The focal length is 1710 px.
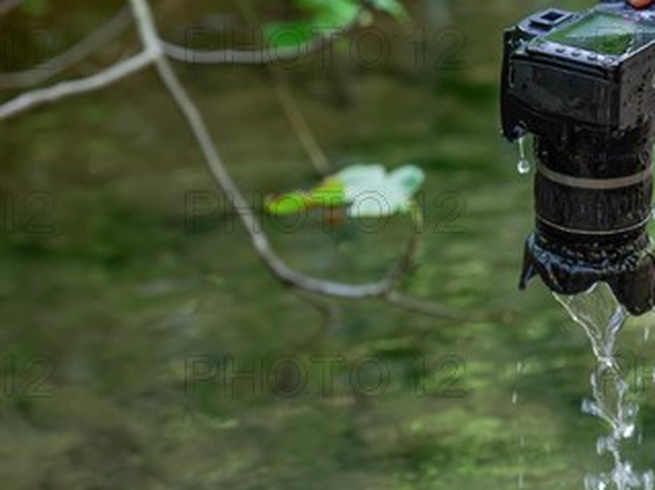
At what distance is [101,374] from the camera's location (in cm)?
387

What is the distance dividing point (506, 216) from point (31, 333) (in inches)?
51.4

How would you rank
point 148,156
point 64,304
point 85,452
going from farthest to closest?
point 148,156, point 64,304, point 85,452

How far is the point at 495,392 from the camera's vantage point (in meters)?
3.70

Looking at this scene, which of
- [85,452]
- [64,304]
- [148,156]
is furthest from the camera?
[148,156]

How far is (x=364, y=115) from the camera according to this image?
17.4 feet

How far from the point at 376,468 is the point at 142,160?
1913mm

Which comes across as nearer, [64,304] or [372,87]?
[64,304]

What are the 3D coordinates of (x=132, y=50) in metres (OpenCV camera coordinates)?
(-0.68, -0.68, 6.02)

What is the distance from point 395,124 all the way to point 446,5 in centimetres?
139

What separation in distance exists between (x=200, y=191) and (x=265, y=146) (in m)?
0.37

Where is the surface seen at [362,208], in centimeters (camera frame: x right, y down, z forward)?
(7, -7, 338)

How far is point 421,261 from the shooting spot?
432cm

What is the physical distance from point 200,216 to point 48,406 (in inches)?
43.1

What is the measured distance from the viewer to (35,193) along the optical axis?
4.87m

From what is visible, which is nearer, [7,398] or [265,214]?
[7,398]

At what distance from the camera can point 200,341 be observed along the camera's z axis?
13.1 ft

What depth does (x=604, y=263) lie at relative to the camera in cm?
228

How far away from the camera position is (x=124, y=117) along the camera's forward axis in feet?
17.9

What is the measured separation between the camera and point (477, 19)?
20.5ft

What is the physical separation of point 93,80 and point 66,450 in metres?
0.86

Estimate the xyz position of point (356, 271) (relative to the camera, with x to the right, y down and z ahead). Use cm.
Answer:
(7, 7, 429)

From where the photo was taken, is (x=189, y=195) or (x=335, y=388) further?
(x=189, y=195)
